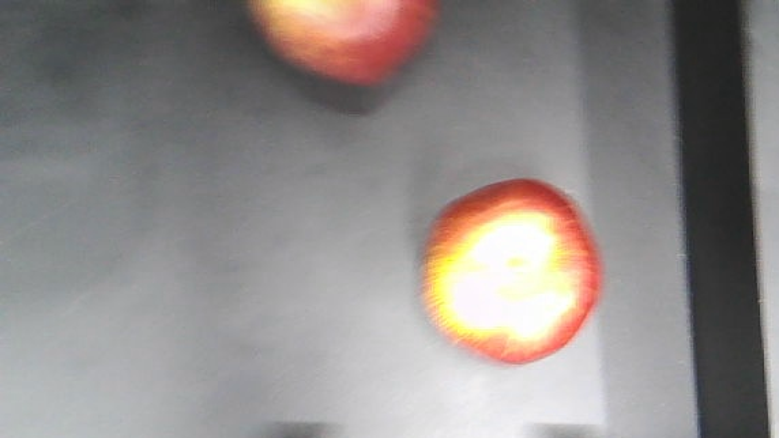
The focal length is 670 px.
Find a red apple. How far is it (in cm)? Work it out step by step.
Pixel: (512, 271)
Edge pixels: (512, 180), (512, 362)
Span in pixels = 362 - 180 = 182 px
Physical span ≈ 7.4 cm
Distance from the camera = focal length · physical span / span in pixels = 670 · 7.4 / 182 = 27.2 cm
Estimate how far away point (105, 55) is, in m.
0.32
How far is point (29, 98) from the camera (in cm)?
32.1
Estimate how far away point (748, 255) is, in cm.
28.0
